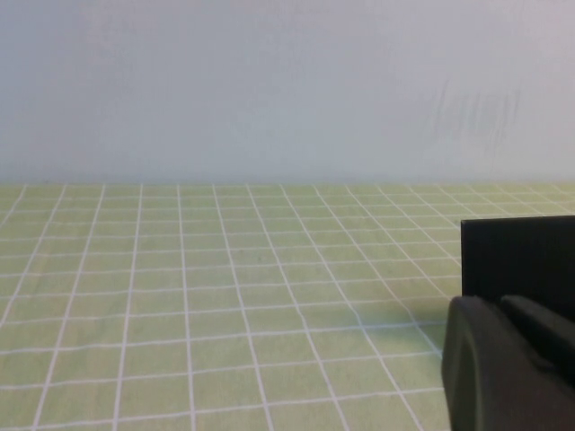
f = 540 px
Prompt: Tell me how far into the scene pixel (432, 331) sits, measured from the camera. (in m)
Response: roughly 0.438 m

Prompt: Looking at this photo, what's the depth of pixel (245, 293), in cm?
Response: roughly 48.3 cm

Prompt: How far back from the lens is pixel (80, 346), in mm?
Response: roughly 399 mm

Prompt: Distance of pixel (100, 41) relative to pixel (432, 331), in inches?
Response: roughly 19.4 in

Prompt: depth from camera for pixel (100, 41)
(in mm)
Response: roughly 639 mm

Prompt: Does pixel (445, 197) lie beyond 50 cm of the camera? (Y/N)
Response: Y

